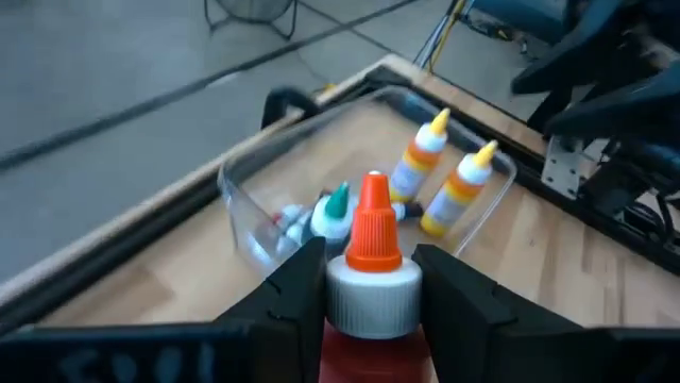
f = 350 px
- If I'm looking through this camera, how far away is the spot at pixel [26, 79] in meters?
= 1.56
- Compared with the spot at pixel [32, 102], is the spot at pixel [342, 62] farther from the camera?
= yes
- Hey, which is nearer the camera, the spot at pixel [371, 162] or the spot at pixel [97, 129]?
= spot at pixel [371, 162]
